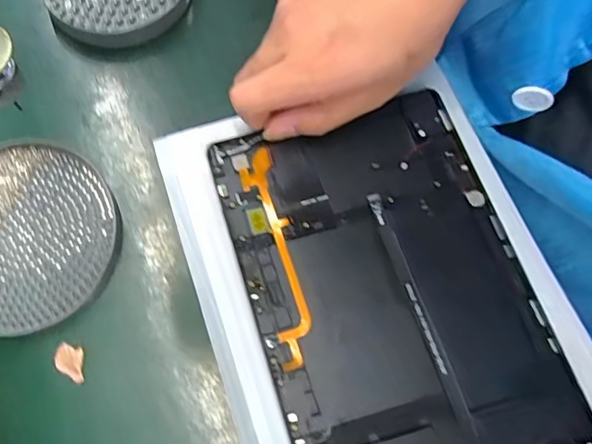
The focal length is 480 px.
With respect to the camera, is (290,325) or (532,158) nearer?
(290,325)

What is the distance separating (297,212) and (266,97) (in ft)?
0.237

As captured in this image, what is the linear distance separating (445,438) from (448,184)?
5.48 inches

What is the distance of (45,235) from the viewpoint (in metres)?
0.274

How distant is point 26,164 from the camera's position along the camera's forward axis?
0.911 ft

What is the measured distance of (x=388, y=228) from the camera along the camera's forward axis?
30.7 cm

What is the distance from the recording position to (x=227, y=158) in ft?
0.960

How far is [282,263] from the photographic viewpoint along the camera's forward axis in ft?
0.955

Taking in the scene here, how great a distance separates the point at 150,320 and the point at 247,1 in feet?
0.791

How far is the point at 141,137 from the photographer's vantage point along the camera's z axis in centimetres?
30.4

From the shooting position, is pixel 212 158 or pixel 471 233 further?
pixel 471 233

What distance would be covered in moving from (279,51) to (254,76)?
0.020 meters

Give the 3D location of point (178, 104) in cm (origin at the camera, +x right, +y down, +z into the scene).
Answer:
(-8.0, -8.1, 31.5)

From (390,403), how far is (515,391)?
67mm

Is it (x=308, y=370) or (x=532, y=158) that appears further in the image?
(x=532, y=158)

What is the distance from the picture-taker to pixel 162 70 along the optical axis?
1.056 feet

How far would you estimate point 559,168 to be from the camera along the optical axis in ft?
1.032

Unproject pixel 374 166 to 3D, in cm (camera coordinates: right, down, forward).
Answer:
(4.6, -3.6, 31.1)

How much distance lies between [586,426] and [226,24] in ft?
1.047

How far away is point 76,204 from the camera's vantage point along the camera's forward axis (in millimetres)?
281

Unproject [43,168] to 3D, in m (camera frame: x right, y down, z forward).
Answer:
(-0.160, -0.033, 0.280)
